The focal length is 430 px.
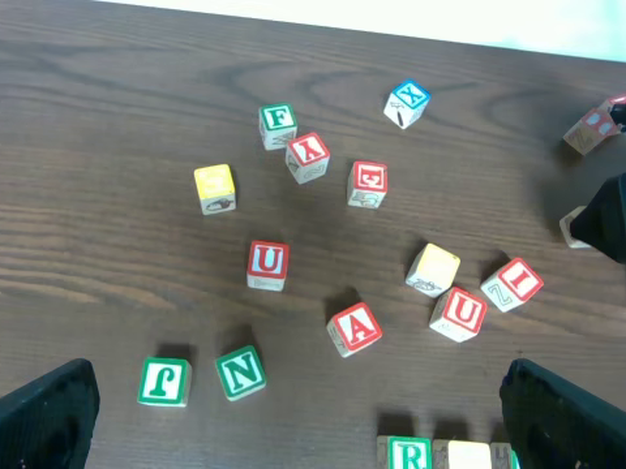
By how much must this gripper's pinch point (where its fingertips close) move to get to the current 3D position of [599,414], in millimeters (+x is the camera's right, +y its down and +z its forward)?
(50, -5, -27)

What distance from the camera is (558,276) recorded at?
39.7 centimetres

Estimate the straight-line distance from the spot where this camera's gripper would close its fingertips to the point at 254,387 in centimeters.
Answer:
21.5

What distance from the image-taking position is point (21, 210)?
0.357 meters

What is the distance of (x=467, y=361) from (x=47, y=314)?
0.340m

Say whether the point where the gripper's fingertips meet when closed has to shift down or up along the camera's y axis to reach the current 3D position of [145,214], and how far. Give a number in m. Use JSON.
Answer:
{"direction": "up", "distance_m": 0.052}

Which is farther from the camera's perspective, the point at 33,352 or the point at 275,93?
the point at 275,93

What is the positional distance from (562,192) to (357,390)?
11.62 inches

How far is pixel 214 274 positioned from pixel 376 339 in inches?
5.61

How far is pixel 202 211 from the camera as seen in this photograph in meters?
0.378

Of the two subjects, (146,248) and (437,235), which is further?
(437,235)

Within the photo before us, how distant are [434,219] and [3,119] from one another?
0.424 metres

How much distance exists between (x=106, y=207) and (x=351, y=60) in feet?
1.005

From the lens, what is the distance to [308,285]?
362 mm

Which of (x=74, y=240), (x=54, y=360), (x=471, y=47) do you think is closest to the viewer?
(x=54, y=360)

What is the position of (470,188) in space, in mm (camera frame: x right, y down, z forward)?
(156, -46, 427)

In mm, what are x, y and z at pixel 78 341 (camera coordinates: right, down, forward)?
(-181, 83, 318)

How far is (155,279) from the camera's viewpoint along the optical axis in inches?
13.65

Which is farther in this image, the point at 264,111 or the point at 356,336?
the point at 264,111

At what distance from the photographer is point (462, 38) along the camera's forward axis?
51.6 cm

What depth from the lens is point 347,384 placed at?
1.089ft

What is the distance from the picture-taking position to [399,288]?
1.218 ft

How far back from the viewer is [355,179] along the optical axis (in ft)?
1.238

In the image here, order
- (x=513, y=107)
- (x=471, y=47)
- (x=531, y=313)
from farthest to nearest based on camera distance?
1. (x=471, y=47)
2. (x=513, y=107)
3. (x=531, y=313)

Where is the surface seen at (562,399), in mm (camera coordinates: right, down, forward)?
(42, 28, 73)

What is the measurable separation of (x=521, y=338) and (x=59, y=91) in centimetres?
49.3

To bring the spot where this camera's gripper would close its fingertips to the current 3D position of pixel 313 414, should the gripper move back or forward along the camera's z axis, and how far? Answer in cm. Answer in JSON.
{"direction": "forward", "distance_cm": 22.4}
